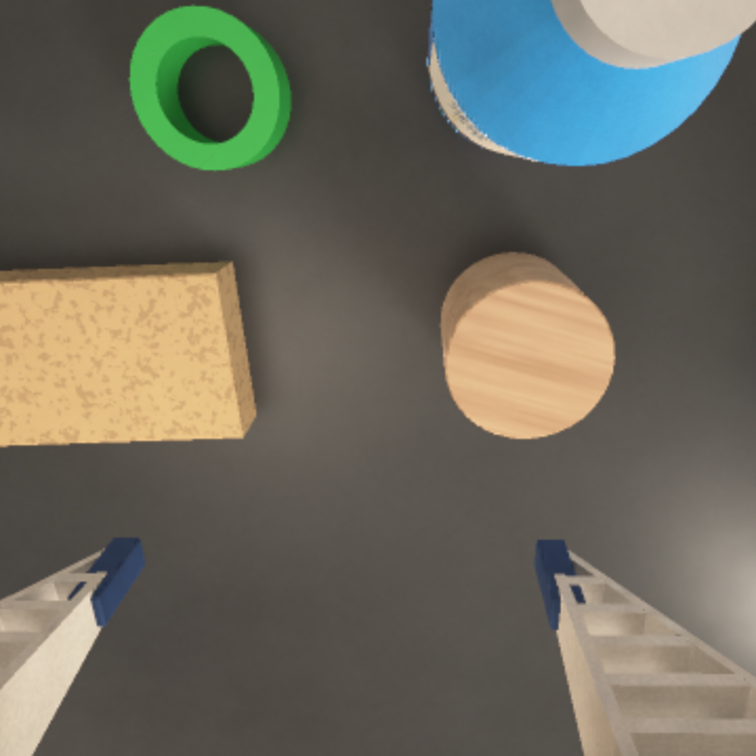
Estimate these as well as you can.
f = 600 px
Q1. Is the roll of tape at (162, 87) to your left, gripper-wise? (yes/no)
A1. yes

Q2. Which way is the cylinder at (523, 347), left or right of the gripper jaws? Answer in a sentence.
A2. The cylinder at (523, 347) lies to the gripper's right.

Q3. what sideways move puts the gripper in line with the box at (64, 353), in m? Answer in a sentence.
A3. The sideways correction needed to align the end effector with the box at (64, 353) is 0.119m to the left.

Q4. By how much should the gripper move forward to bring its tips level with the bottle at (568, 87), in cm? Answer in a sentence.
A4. The forward distance from the fingertips along the gripper's pointing direction to the bottle at (568, 87) is 1.2cm.

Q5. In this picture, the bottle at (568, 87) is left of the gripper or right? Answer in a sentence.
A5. Relative to my fingers, the bottle at (568, 87) is on my right.

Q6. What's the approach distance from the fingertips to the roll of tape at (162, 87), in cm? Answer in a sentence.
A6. The remaining forward travel before the fingers are even with the roll of tape at (162, 87) is 12.1cm.

